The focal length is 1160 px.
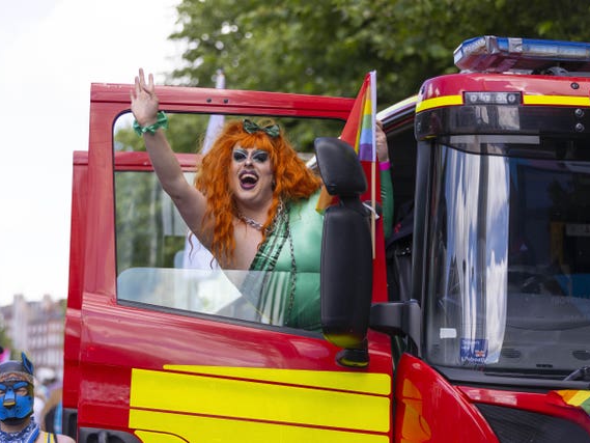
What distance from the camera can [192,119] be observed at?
5.82m

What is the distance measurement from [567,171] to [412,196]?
1.03 meters

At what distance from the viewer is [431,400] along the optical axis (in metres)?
3.70

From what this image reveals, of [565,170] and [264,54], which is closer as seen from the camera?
[565,170]

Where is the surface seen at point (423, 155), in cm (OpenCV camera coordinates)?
(43, -22, 391)

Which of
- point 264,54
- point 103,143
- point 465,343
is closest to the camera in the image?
point 465,343

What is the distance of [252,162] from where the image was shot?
455 cm

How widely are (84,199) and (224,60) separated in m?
13.8

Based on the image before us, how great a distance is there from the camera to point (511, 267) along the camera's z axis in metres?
3.77

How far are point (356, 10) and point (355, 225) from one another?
783cm

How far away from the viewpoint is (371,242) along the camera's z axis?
3703 mm

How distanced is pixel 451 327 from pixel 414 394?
0.88ft

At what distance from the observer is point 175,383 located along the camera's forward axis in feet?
13.2

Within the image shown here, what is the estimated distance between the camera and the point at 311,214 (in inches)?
173

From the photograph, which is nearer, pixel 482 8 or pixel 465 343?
pixel 465 343

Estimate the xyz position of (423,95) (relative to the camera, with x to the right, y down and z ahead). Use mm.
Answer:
(438, -427, 3952)

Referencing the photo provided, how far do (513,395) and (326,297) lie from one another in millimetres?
653

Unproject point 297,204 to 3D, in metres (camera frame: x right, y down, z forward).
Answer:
(0.01, -0.06, 4.49)

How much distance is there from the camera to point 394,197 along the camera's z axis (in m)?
4.95

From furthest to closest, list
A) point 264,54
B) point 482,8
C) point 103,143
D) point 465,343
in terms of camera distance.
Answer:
point 264,54
point 482,8
point 103,143
point 465,343

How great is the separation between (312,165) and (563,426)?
2.10 meters

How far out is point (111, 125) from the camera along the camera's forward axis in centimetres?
441

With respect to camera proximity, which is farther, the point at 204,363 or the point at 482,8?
the point at 482,8
